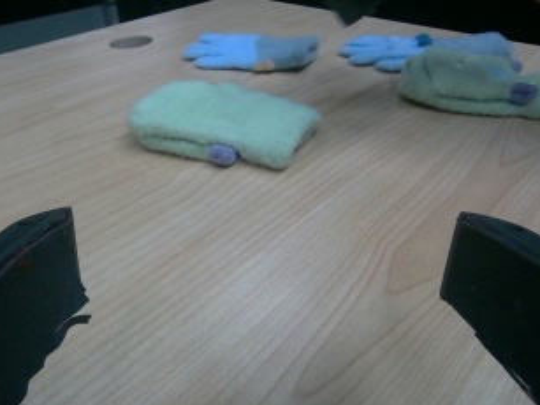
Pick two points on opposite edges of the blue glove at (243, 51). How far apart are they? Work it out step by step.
True span ≈ 12.8 cm
Edges: (185, 50), (315, 54)
Span in the image = √((315 − 185)² + (54 − 50)²) = 130 px
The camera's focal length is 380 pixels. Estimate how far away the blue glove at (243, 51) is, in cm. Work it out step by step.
Distance = focal length × true span / span in the image = 380 × 12.8 / 130 = 37.4 cm
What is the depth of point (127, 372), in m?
0.133
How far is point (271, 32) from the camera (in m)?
0.445
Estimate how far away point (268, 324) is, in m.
0.145
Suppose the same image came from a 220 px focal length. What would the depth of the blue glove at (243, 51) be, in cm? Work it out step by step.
Distance = focal length × true span / span in the image = 220 × 12.8 / 130 = 21.7 cm
